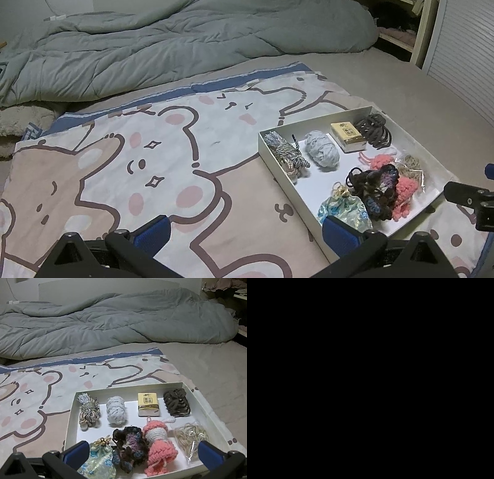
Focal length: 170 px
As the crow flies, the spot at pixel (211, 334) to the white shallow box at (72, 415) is 95.8 centimetres.
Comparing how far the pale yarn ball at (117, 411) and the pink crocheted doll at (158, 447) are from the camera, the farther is the pale yarn ball.
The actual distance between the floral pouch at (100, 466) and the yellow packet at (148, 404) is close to 20.9 centimetres.
